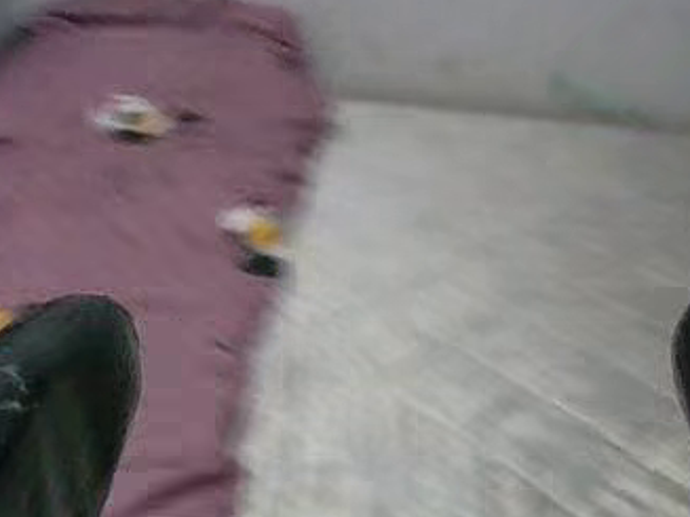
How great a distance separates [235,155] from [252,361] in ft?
1.181

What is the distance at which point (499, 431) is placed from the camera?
0.675 m

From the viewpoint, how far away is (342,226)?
952mm

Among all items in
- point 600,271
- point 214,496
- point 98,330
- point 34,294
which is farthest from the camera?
point 600,271

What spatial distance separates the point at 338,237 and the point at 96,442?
844mm

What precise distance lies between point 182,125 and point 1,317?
0.424m

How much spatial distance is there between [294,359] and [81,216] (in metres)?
0.290

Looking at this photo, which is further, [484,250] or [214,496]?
[484,250]

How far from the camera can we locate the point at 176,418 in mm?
620

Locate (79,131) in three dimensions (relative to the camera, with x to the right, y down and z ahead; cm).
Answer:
(-31.4, -14.8, 102.4)

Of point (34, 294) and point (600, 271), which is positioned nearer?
point (34, 294)

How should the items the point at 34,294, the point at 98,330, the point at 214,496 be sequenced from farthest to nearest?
the point at 34,294 → the point at 214,496 → the point at 98,330

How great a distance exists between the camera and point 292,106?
1.124 meters

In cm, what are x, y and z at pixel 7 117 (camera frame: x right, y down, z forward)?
(-39.6, -16.5, 101.9)

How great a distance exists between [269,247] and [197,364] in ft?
0.668

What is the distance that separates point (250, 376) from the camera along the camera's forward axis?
0.708 metres

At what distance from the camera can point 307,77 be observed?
3.909 feet

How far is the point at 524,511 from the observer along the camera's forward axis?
0.601m

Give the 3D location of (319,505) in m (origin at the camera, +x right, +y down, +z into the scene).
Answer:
(-0.018, 0.171, 0.590)

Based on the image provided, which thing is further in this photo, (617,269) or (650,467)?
(617,269)

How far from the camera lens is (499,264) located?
903mm

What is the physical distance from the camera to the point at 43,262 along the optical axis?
2.621ft

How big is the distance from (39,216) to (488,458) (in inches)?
19.98
